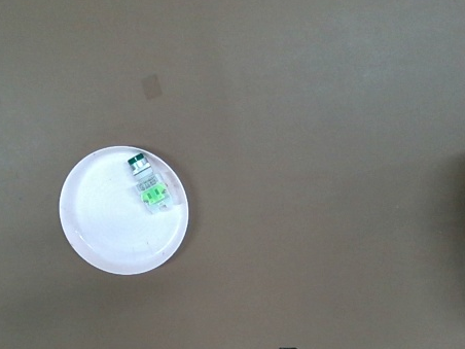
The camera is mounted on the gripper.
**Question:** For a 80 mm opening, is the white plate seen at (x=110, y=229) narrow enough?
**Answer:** No

